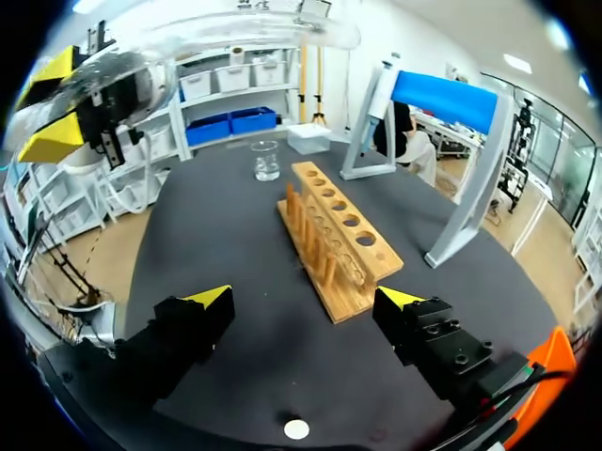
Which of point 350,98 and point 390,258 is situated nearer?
point 390,258

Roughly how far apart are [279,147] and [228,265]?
49.1cm

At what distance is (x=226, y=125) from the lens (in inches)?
58.84

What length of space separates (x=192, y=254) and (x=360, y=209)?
0.31 meters

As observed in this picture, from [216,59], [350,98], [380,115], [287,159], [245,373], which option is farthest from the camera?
[350,98]

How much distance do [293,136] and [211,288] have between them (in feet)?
1.66

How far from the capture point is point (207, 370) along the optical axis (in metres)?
0.15

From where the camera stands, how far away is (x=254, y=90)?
1436mm

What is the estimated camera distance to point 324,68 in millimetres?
1906

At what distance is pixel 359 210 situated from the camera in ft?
1.21

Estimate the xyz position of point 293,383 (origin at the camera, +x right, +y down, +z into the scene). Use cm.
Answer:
(-1.1, 17.0, 15.2)

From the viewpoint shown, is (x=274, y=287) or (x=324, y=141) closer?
(x=274, y=287)

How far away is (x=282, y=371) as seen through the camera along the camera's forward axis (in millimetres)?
163

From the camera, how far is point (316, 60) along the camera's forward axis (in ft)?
5.89

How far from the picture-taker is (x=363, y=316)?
0.21 meters

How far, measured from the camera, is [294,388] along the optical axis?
0.15m

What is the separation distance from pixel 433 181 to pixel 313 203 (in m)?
1.84

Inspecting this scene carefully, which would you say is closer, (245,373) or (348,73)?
(245,373)

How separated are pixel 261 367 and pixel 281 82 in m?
1.95

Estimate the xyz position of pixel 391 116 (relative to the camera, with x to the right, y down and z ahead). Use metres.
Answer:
(0.202, -0.239, 0.388)

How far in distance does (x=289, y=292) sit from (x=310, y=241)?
73mm

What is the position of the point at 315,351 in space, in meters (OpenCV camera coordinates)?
(0.011, 0.144, 0.181)

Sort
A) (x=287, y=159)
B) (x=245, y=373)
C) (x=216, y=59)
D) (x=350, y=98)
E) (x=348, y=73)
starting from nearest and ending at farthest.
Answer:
1. (x=245, y=373)
2. (x=287, y=159)
3. (x=216, y=59)
4. (x=348, y=73)
5. (x=350, y=98)
